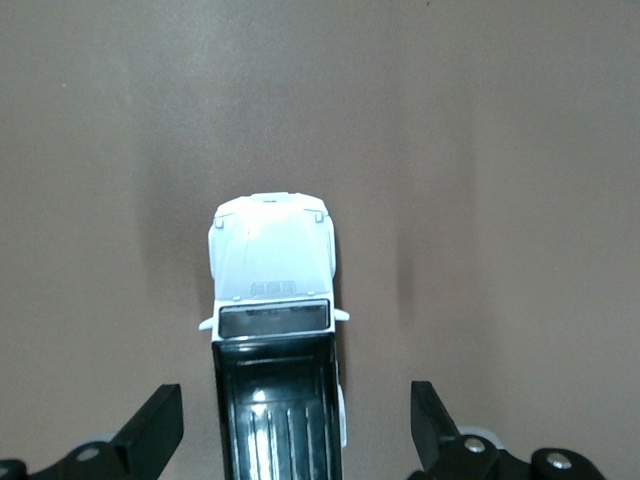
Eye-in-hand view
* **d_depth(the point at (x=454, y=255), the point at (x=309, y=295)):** 3.7 cm
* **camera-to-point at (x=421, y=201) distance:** 18.5 cm
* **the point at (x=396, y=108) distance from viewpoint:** 18.0 cm
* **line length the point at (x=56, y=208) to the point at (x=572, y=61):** 25.0 cm
